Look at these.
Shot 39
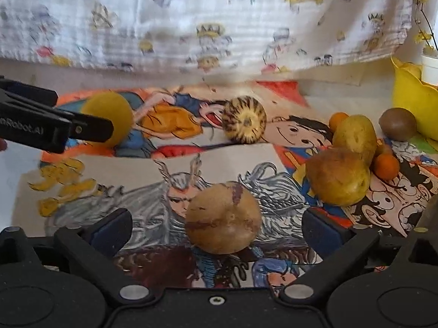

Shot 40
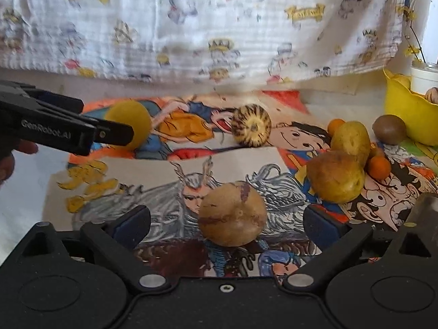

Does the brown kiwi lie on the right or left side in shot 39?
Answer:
Right
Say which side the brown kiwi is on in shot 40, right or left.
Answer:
Right
